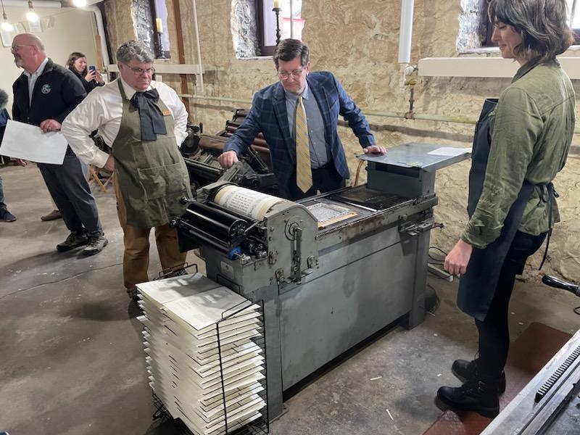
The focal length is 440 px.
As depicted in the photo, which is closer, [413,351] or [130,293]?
[413,351]

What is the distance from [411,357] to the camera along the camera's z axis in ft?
6.69

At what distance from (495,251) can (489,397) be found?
64cm

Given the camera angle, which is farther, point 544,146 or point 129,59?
point 129,59

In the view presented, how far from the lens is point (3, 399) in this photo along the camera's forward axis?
73.9 inches

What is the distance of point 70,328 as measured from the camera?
236 centimetres

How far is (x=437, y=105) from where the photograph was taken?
2758mm

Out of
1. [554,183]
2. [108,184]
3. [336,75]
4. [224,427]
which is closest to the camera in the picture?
[224,427]

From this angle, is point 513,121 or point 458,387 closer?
point 513,121

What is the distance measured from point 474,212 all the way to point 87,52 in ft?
23.1

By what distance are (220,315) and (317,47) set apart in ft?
8.37

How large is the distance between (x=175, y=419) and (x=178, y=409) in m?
0.16

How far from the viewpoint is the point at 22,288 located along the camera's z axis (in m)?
2.81

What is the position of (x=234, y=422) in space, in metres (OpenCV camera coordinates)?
(-0.19, 0.72, 1.53)

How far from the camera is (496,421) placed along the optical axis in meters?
0.77

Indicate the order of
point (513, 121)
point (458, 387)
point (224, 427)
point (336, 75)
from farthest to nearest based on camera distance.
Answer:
1. point (336, 75)
2. point (458, 387)
3. point (224, 427)
4. point (513, 121)

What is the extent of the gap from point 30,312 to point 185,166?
4.06 feet

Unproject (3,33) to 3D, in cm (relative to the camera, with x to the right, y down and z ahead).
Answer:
(-402, -258, 612)

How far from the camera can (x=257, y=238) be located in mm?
1405

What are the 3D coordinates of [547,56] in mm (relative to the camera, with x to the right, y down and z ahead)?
(732, -456, 1240)

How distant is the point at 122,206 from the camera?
2.35 m

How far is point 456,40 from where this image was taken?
2580 mm

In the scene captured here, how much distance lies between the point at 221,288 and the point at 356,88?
6.99 feet
